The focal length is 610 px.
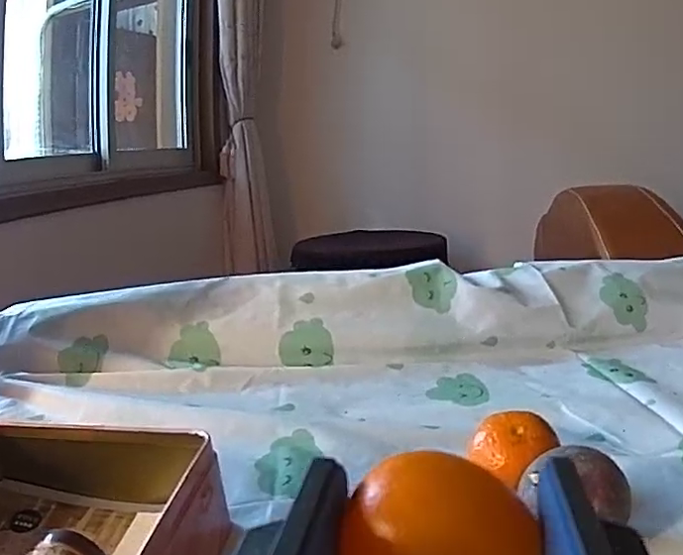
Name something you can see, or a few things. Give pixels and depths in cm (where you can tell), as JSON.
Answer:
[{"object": "dark purple fruit", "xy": [587, 475]}, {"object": "oval orange fruit", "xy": [439, 531], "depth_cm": 9.8}]

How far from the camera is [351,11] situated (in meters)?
2.574

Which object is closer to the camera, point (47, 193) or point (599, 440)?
point (599, 440)

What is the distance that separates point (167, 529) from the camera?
7.96 inches

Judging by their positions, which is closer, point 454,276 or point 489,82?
point 454,276

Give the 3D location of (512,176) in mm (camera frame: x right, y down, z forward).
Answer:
(729, -444, 2535)

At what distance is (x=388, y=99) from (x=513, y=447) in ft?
8.195

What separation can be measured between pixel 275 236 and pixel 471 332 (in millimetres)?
2262

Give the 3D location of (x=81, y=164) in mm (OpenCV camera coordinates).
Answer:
(-833, -364, 1785)

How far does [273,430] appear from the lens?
365 mm

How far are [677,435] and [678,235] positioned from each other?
1218 millimetres

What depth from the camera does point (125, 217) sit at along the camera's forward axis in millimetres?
1890

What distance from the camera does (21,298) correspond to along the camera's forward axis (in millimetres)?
1426

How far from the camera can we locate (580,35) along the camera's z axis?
2334 mm

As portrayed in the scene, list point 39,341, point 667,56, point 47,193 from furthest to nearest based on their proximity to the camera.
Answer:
point 667,56, point 47,193, point 39,341

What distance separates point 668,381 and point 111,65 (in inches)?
75.92

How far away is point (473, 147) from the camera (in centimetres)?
255.5

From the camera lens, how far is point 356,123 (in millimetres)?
2665
